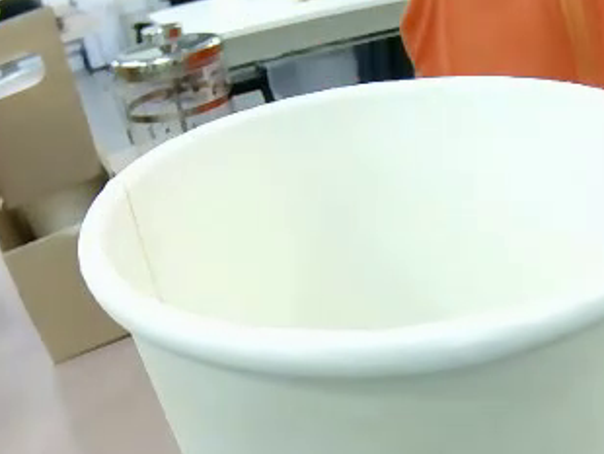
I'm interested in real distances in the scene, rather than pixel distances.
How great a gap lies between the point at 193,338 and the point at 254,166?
60 millimetres

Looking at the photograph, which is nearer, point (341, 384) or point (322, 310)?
point (341, 384)

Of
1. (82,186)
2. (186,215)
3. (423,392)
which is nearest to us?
(423,392)

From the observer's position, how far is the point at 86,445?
39.3 centimetres

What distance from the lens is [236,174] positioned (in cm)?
12.2

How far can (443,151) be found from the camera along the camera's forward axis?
0.127 m

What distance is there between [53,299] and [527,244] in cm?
39.9

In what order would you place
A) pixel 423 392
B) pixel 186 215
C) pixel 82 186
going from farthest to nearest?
pixel 82 186
pixel 186 215
pixel 423 392

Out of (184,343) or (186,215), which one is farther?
(186,215)

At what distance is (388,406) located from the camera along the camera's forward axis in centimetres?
6.5

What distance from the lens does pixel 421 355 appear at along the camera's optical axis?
0.061 meters

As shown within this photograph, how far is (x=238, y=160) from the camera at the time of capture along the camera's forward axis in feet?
0.400

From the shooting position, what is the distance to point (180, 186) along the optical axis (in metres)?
0.112

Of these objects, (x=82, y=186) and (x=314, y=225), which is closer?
(x=314, y=225)

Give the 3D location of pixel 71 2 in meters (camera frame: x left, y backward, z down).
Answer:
(2.013, -5.702, -1.913)

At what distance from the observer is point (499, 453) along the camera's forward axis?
69 mm

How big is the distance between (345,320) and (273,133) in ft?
0.124

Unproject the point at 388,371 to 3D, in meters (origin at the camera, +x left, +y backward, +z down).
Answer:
(-0.008, -0.061, 0.013)

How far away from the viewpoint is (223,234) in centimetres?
11.9

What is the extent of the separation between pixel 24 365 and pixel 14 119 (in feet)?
0.576

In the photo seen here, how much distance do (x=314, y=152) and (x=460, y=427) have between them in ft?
0.236

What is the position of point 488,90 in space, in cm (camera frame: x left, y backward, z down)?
(-3.2, -12.0, -2.4)

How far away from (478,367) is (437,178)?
0.070 m
